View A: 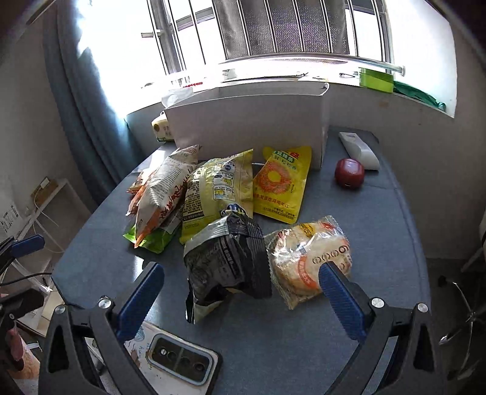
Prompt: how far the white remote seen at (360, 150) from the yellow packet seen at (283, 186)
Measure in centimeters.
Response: 16.7

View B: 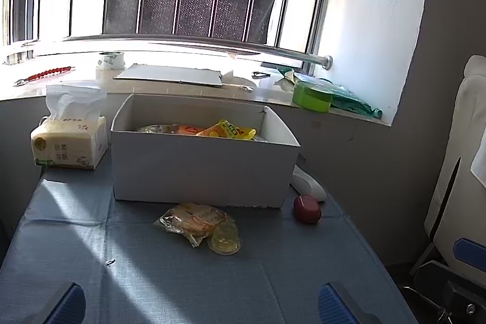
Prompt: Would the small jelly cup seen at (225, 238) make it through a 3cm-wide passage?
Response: no

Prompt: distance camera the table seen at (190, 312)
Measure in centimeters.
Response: 30.4

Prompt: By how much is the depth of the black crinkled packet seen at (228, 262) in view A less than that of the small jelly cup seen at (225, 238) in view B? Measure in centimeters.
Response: 25.9

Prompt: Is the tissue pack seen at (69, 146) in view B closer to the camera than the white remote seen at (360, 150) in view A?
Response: no

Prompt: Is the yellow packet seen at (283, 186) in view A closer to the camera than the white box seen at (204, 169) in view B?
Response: yes

